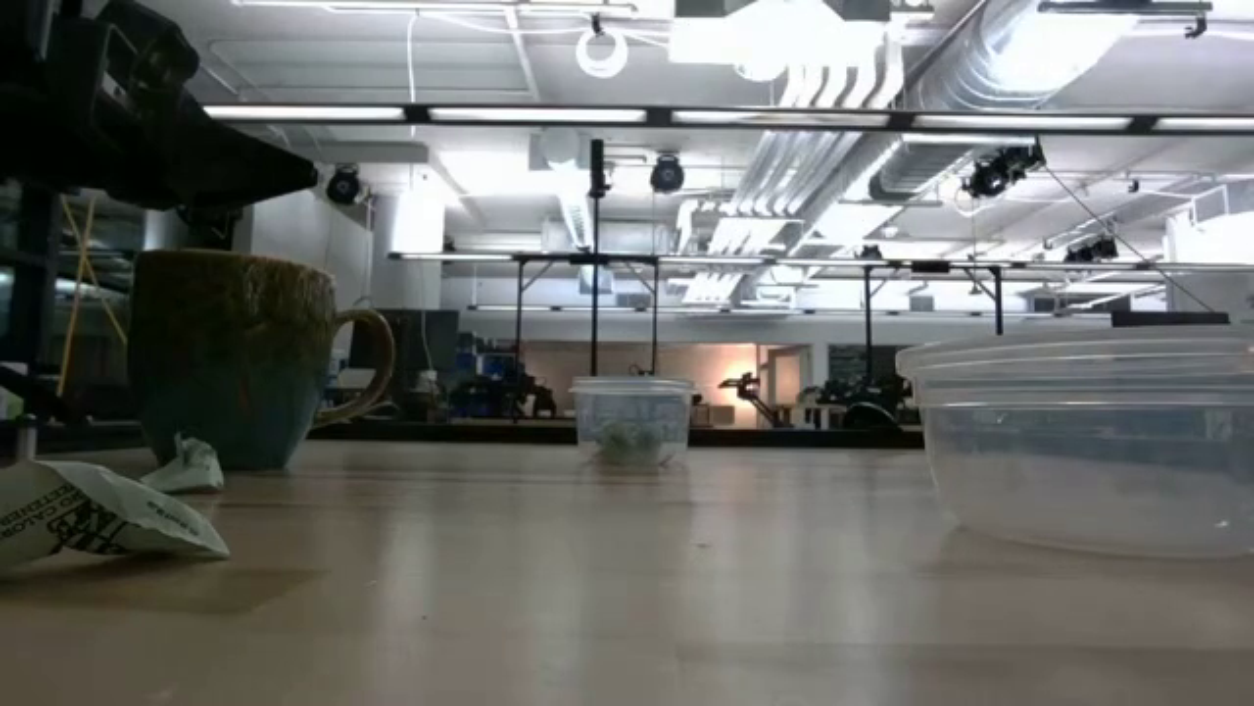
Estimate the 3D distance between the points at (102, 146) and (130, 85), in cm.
6.3
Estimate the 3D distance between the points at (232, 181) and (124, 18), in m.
0.109
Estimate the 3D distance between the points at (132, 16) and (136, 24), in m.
0.005
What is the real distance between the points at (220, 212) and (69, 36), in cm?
13.0
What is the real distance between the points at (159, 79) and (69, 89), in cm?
11.3
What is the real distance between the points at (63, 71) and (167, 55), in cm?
11.1
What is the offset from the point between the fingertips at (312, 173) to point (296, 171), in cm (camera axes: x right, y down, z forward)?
-0.2, 0.3, -1.5
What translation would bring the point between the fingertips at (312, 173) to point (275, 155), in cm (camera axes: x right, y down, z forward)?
-1.2, -0.5, -2.1
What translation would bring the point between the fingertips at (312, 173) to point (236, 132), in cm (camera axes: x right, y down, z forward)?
-3.0, -1.6, -3.1
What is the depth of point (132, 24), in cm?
37.2
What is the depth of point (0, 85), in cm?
35.2
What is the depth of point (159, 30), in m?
0.375
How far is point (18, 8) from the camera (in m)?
0.364
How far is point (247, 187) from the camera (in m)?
0.412
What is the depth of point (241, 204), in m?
0.416
